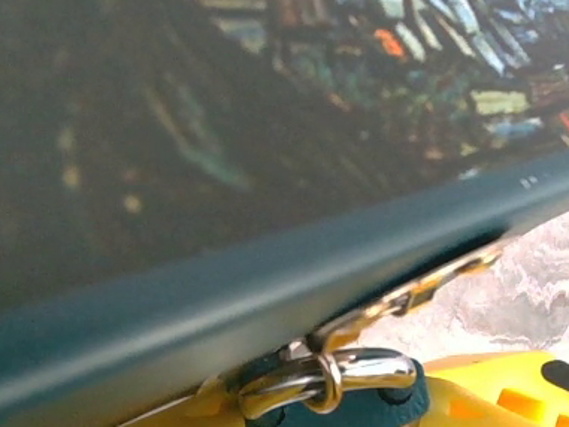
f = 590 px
measured depth of the spot at (344, 3) = 0.064 meters
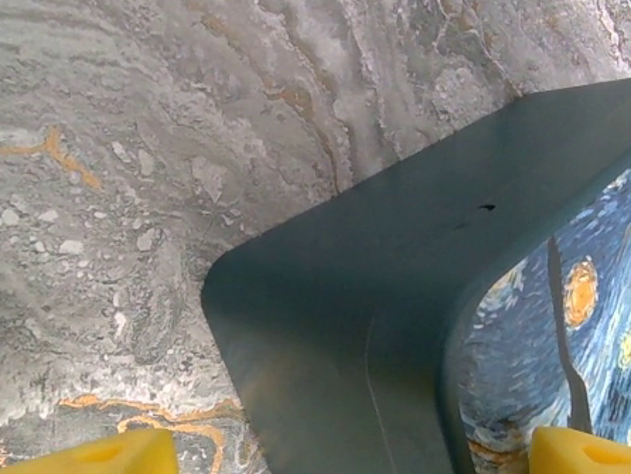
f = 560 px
measured depth of the spot at (111, 307) = 0.121 meters
